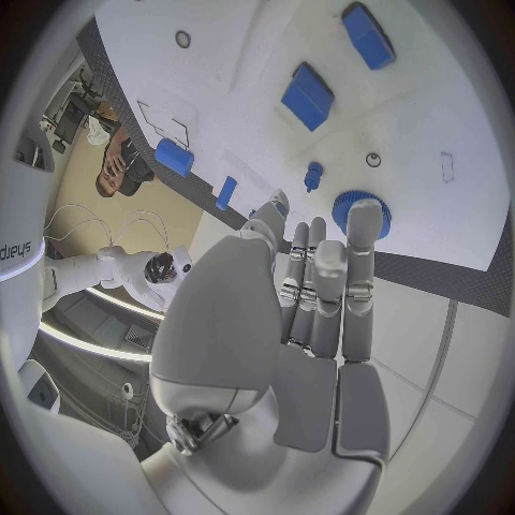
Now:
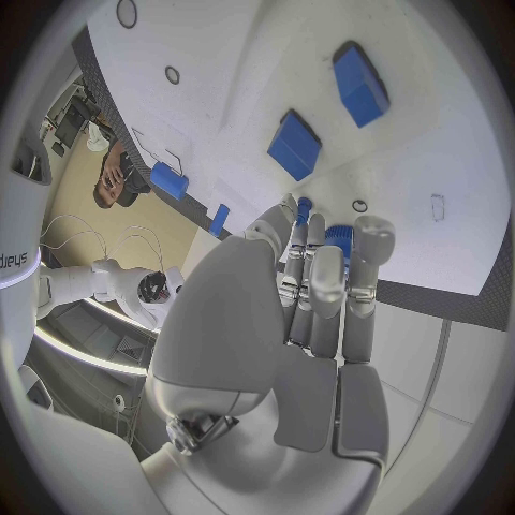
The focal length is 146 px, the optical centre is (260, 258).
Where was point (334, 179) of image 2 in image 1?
[345, 136]
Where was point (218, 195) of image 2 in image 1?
[225, 167]
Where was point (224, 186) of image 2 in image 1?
[232, 155]
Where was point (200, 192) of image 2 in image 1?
[206, 167]
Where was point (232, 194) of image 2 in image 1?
[239, 164]
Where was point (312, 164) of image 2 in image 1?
[326, 112]
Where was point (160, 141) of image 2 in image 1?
[166, 110]
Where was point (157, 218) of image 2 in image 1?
[161, 205]
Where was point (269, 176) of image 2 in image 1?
[280, 137]
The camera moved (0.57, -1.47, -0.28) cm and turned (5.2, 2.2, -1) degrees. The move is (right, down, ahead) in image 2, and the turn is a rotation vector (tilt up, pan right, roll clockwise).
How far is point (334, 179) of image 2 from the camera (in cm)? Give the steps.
Match in image 1: (345, 136)
Lens distortion: too large to triangulate
Depth ≈ 8.5 cm
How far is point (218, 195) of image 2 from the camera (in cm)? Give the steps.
Match in image 1: (225, 167)
Lens distortion: too large to triangulate
Depth ≈ 18.6 cm
